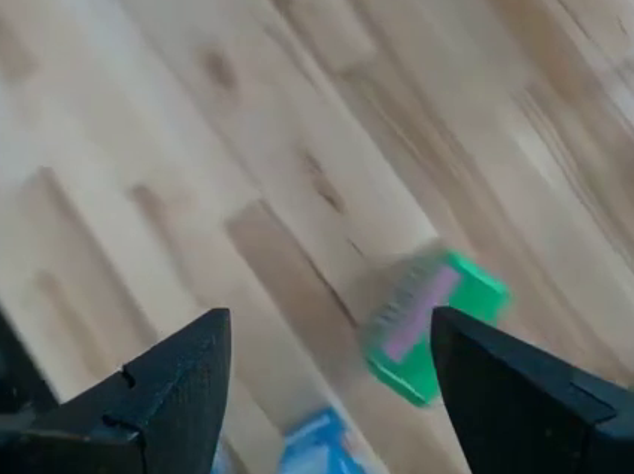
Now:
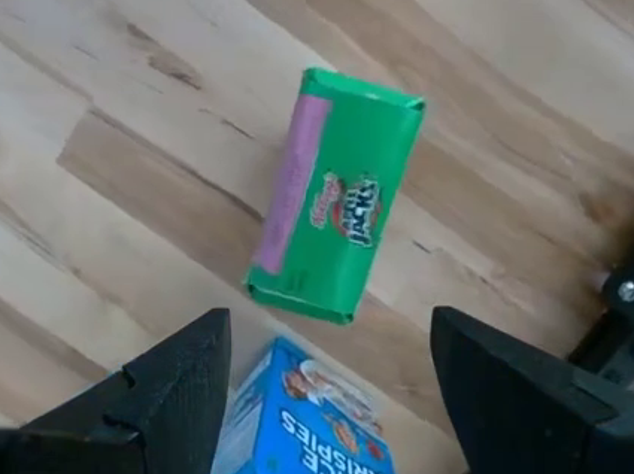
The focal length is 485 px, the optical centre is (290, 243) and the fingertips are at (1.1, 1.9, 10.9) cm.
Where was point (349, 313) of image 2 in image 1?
[425, 401]
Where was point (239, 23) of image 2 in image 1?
[380, 175]
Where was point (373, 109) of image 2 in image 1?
[482, 286]
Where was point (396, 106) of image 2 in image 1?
[493, 289]
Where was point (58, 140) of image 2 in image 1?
[228, 209]
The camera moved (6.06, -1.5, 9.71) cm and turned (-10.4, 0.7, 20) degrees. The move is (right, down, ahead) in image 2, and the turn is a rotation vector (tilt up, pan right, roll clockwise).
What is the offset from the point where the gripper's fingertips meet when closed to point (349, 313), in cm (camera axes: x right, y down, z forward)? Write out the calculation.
In image 1: (425, 401)
Lens distortion: small
With the camera's turn undone = (425, 401) rotated by (10.4, -0.7, -20) degrees = (444, 258)
Shift in x = 444 − 349 = 95 px
Pixels from centre = 444 − 290 = 154 px
Depth = (focal length × move right − pixels from centre × move ahead) / shift = (485 × 6.06 − 154 × 9.71) / 95 = (2939.1 − 1495.34) / 95 = 1443.76 / 95 = 15.2 cm
Right of the camera = (x − centre x) × depth / focal length = (349 − 290) × 15.2 / 485 = 1.8 cm
Down from the camera = (y − centre y) × depth / focal length = (313 − 243) × 15.2 / 485 = 2.2 cm
From the fingertips = (right, down, depth) − fingertips = (1.8, 2.2, 15.2) − (1.1, 1.9, 10.9) = (0.7, 0.3, 4.3) cm
If I closed now, would that point be between the fingertips? no
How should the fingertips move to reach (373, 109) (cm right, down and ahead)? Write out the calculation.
In image 1: (482, 286)
Lens distortion: small
With the camera's turn undone = (482, 286) rotated by (10.4, -0.7, -20) degrees = (466, 132)
Shift in x = 466 − 373 = 93 px
Pixels from centre = 466 − 290 = 176 px
Depth = (focal length × move right − pixels from centre × move ahead) / shift = (485 × 6.06 − 176 × 9.71) / 93 = (2939.1 − 1708.96) / 93 = 1230.14 / 93 = 13.2 cm
Right of the camera = (x − centre x) × depth / focal length = (373 − 290) × 13.2 / 485 = 2.3 cm
Down from the camera = (y − centre y) × depth / focal length = (109 − 243) × 13.2 / 485 = -3.6 cm
From the fingertips = (right, down, depth) − fingertips = (2.3, -3.6, 13.2) − (1.1, 1.9, 10.9) = (1.2, -5.5, 2.3) cm
If I closed now, would that point be between the fingertips? no
